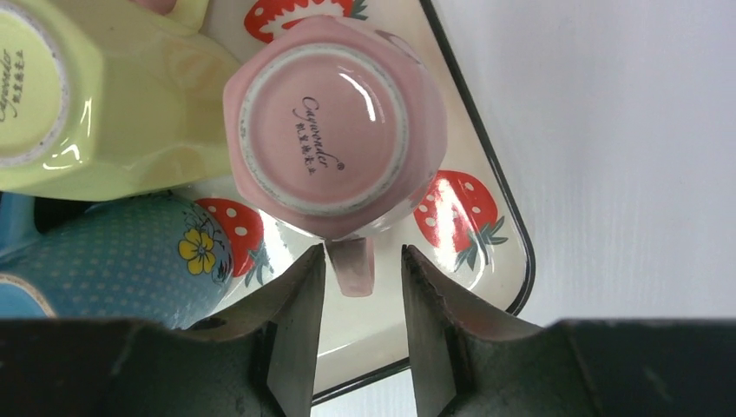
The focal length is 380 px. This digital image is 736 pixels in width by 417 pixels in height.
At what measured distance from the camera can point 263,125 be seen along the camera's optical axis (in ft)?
0.30

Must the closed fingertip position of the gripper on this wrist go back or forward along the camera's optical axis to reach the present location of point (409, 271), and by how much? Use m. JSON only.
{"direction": "back", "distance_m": 0.030}

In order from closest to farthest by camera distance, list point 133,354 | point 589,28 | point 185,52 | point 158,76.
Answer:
1. point 133,354
2. point 158,76
3. point 185,52
4. point 589,28

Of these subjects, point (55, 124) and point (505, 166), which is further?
point (505, 166)

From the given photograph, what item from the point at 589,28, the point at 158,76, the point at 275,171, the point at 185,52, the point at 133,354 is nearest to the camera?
the point at 133,354

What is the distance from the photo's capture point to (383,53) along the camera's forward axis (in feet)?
0.28

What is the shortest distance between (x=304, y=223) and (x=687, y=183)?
0.23m

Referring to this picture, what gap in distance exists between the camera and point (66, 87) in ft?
0.34

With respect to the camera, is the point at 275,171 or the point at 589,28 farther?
the point at 589,28

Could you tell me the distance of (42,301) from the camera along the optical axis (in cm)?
12.6

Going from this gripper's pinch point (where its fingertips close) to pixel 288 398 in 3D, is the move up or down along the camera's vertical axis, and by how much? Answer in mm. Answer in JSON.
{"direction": "down", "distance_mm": 23}

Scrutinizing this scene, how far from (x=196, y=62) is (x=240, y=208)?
0.307ft

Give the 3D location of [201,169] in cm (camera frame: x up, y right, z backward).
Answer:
(1.9, -7.7, -17.6)

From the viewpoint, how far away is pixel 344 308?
23.0 centimetres

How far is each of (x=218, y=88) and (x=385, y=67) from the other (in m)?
0.11

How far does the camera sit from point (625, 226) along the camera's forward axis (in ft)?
0.71

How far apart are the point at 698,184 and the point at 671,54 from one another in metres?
0.07

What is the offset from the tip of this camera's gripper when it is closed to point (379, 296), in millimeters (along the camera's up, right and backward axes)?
(-36, 10, -79)

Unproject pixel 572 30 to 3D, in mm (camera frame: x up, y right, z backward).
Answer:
(96, 111, -199)

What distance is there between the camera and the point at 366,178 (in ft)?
0.29

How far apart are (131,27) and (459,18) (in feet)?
0.51

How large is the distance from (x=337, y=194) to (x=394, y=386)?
19.1 cm

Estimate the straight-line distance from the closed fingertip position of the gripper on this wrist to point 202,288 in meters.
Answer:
0.10

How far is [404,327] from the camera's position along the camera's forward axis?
22.9 centimetres

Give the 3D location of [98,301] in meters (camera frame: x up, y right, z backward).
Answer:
(-0.034, -0.100, -0.139)

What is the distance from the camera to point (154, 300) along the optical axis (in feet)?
0.52

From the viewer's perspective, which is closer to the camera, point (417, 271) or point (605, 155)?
point (417, 271)
